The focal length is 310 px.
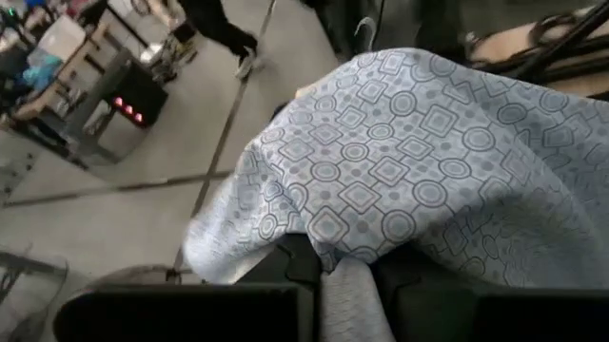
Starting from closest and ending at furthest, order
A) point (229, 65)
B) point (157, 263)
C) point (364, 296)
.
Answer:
point (364, 296) < point (157, 263) < point (229, 65)

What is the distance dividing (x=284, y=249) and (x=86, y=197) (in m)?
3.679

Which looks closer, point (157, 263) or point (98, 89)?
point (157, 263)

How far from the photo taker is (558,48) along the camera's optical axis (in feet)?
1.895

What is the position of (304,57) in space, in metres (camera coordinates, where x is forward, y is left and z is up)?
(2.648, 0.024, 1.004)

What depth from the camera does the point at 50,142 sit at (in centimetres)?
295.4

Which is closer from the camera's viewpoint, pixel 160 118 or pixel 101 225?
pixel 101 225

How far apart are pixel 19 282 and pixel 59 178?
1.421 m

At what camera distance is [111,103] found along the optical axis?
9.544 feet

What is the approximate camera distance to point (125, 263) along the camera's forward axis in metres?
2.213

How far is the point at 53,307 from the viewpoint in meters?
2.264

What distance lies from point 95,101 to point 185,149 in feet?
3.403

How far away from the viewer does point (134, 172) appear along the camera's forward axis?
9.405ft

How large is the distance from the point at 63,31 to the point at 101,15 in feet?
2.058

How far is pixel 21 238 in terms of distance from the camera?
314.3cm

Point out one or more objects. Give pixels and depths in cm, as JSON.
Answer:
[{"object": "pale blue cloth", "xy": [347, 299], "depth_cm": 6.3}]

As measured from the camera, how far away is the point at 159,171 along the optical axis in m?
2.685

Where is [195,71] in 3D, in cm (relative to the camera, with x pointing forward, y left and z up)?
(351.2, 127.4, 117.1)
